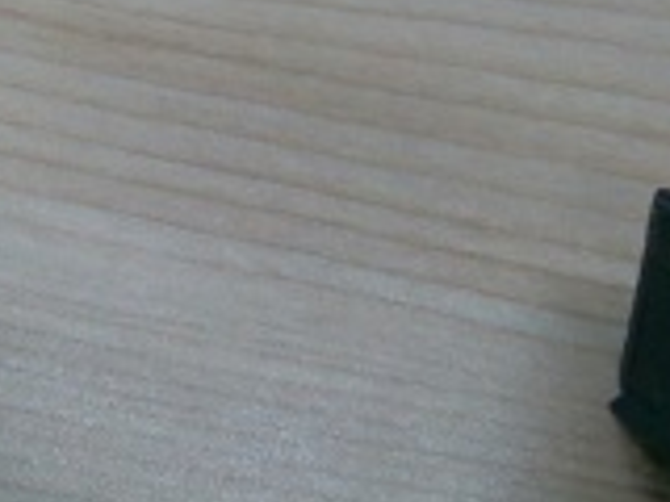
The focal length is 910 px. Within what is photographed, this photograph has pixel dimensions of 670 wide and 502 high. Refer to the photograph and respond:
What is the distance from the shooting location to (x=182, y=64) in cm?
11.5

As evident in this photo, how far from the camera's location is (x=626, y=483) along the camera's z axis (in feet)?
0.339

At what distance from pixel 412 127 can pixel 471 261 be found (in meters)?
0.019

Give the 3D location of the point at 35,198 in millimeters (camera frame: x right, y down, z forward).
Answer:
(-36, -6, 105)

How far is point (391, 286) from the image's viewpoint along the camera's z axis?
0.353 ft

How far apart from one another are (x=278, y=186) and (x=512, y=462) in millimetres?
40

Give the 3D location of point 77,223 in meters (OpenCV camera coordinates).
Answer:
(-0.030, -0.003, 0.104)

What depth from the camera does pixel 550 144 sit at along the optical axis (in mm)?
119

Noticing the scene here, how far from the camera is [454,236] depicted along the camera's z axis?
0.366 ft

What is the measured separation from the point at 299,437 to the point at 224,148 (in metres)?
0.036

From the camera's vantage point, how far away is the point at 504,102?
120 millimetres

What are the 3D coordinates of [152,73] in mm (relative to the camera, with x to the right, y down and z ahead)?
(-23, -23, 114)

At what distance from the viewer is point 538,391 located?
106mm

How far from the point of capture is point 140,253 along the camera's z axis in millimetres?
104

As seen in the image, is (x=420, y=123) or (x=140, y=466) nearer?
(x=140, y=466)

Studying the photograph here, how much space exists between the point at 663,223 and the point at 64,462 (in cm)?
6.2

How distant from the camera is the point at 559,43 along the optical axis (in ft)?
0.412

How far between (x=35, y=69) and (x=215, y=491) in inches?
2.25
